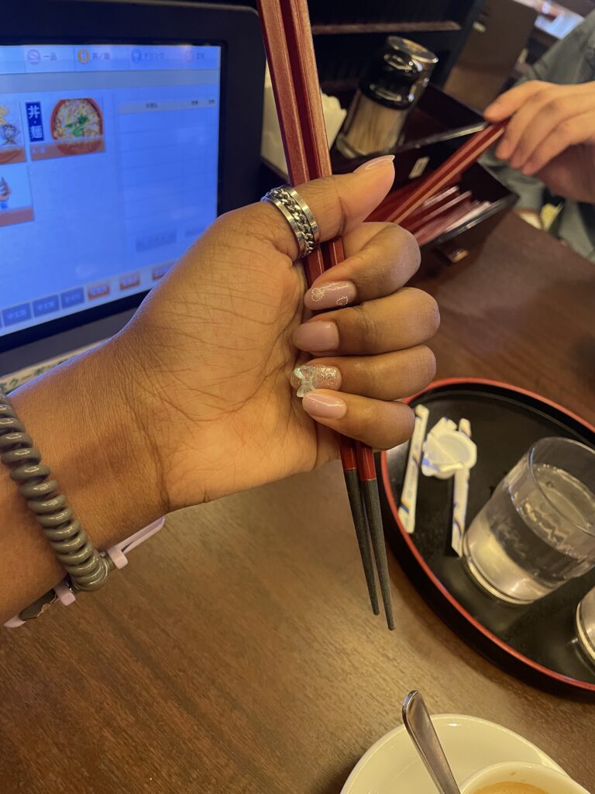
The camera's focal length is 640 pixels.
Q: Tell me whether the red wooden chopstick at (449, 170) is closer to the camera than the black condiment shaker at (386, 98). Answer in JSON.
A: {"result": true}
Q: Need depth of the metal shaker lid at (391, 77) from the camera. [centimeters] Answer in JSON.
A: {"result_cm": 59.9}
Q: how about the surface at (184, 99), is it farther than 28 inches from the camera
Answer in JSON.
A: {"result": false}
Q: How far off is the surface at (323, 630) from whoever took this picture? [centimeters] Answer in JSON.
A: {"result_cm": 41.8}
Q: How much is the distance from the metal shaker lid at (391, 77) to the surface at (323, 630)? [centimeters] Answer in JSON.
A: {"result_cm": 49.0}
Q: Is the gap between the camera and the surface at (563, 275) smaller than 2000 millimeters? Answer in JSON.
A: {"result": true}
